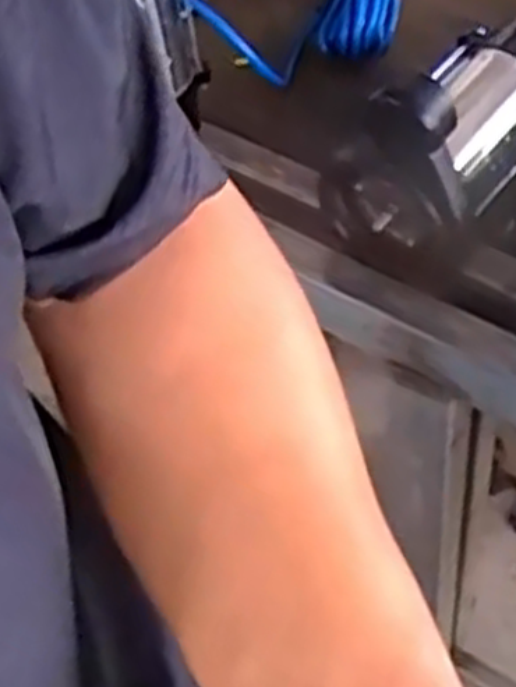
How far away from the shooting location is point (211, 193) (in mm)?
402

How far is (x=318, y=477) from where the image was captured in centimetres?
35.4

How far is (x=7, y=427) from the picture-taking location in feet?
0.984

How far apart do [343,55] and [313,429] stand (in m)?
0.625

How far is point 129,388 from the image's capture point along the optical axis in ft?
1.218

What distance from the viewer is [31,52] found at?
31.5cm

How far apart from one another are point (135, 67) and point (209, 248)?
0.236 ft

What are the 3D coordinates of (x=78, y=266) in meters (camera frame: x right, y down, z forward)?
(-0.060, -0.027, 0.374)

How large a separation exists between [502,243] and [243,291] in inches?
19.38

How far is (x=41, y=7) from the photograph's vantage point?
0.314 meters

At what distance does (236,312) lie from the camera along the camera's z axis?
384 mm

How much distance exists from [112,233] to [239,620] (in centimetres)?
13.1

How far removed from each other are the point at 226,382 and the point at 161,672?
0.124 meters

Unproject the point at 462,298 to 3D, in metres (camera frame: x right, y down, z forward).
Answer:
(0.147, -0.032, 0.767)

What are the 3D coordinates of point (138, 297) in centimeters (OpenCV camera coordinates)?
(-4.2, -1.7, 38.9)

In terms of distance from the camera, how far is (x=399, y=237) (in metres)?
0.763

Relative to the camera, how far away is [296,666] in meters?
0.328
